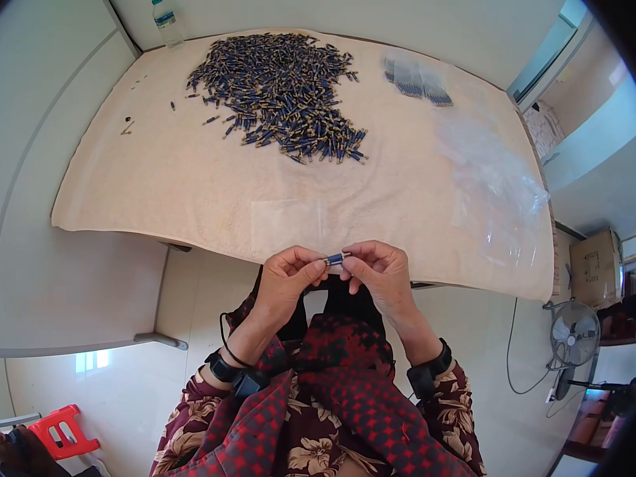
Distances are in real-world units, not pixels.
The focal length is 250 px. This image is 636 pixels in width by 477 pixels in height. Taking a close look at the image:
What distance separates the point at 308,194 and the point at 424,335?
280mm

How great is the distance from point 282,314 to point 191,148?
36.9cm

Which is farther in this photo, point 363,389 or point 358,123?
point 358,123

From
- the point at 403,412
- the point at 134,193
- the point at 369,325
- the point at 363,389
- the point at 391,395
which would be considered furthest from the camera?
the point at 369,325

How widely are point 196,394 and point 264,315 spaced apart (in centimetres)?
18.8

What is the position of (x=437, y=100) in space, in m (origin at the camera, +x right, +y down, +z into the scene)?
(0.308, -0.345, 0.489)

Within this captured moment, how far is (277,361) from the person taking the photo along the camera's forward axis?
417 millimetres

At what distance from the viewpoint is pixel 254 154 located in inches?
16.43

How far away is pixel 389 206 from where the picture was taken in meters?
0.404

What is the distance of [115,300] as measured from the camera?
838mm

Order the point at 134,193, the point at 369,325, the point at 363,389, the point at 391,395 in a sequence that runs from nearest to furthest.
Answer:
the point at 391,395 < the point at 363,389 < the point at 134,193 < the point at 369,325

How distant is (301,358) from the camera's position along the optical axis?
0.414 metres

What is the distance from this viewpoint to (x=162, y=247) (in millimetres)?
1070

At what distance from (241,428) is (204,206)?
34.5cm

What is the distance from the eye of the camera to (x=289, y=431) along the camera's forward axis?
0.208 metres

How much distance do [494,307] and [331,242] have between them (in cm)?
146.3

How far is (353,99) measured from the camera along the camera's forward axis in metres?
0.468

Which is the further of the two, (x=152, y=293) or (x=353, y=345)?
(x=152, y=293)

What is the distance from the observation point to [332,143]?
1.372 ft

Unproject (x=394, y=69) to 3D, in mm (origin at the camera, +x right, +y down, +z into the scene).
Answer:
(208, -431, 497)

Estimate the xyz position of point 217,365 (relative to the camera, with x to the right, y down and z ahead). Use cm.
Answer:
(-14.2, 18.5, 29.7)

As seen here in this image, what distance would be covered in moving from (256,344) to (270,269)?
106 mm
